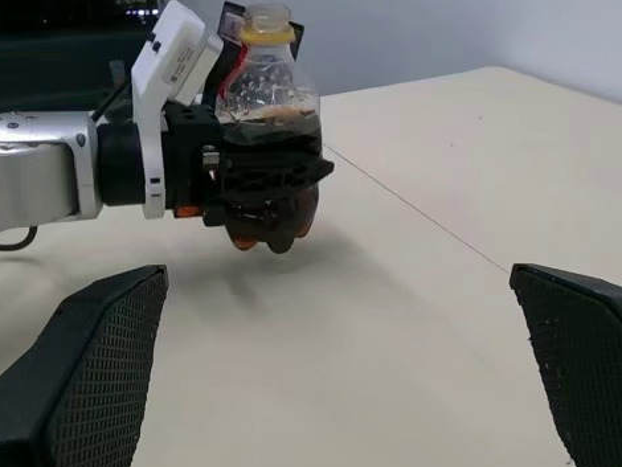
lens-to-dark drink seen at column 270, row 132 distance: 307 mm
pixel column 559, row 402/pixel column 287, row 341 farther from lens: Pixel column 287, row 341
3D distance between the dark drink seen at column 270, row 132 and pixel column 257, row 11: 74 mm
